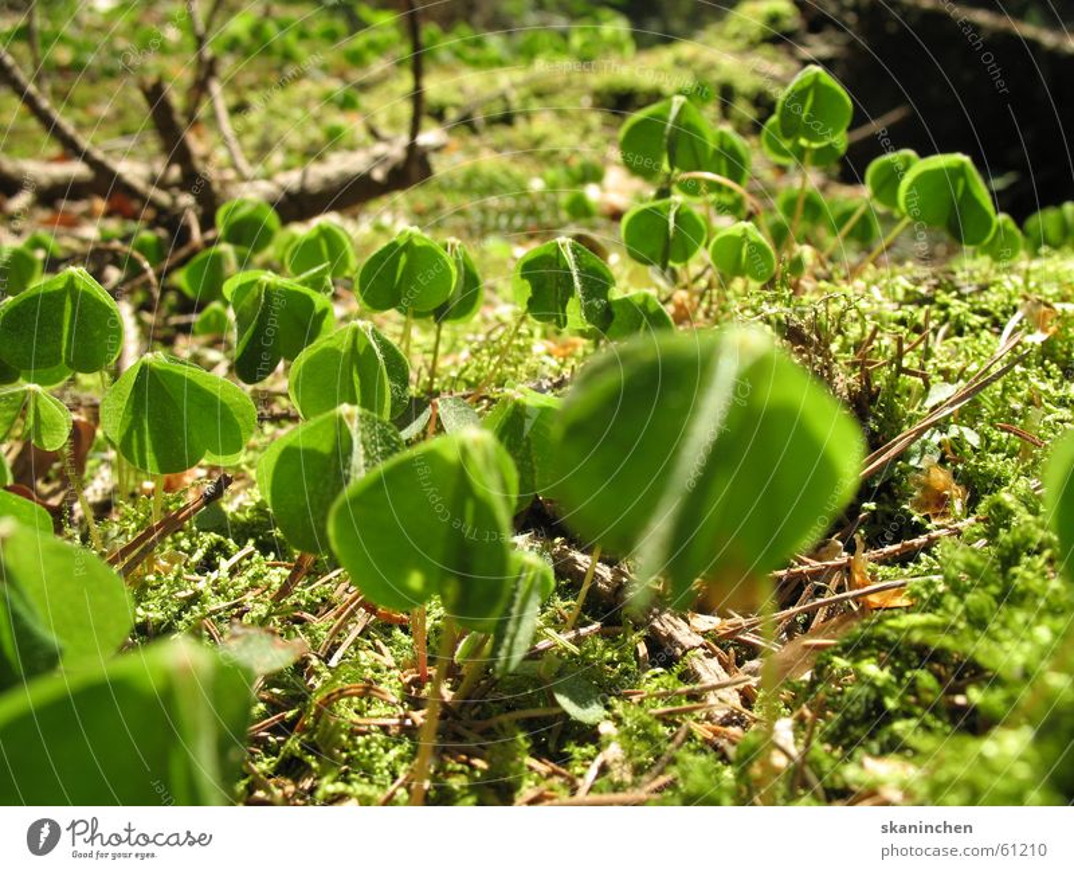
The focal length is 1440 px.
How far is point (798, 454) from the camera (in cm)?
10.7
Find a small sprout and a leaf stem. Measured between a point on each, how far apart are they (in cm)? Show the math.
Small sprout: at (704, 457), depth ≈ 11.0 cm
Leaf stem: at (431, 718), depth ≈ 11.9 cm
Offset in the image plane ≈ 3.1 cm
Depth offset = 11.9 − 11.0 = 0.9 cm
Straight-line distance = √(offset in the image plane² + depth offset²) = √(3.1² + 0.9²) = 3.2 cm
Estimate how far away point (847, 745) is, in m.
0.122
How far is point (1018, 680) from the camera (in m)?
0.113
